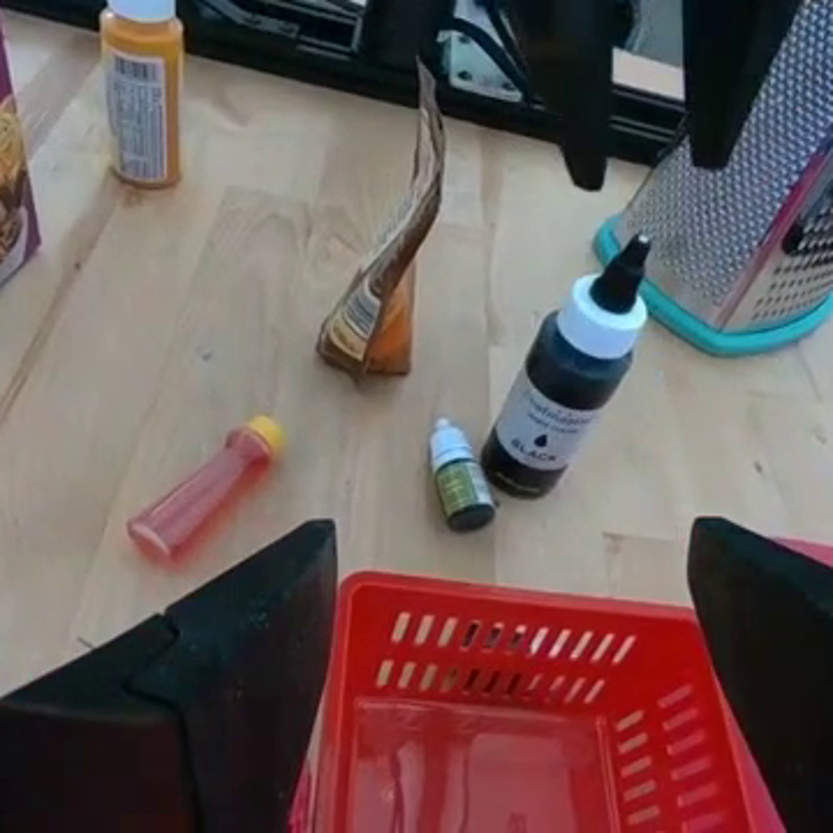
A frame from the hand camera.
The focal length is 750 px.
Would it be wrong to say the dark bottle at (577, 366) is in the right half of the picture?
Options: no | yes
no
Reading the photo as a north-up map, which of the grater or the dark bottle at (577, 366) would you reach first when walking in from its southern edge?
Options: the dark bottle | the grater
the dark bottle
In pixel coordinates, is x of the dark bottle at (577, 366) minus x of the grater positive or negative?
Options: positive | negative
negative
Were the photo printed and hung upside down on a wall, which of the grater or the dark bottle at (577, 366) would be seen nearer the floor?
Options: the dark bottle | the grater
the grater
Would packing the grater away shrink the tally of items right of the gripper in the camera's view?
Options: yes | no
yes
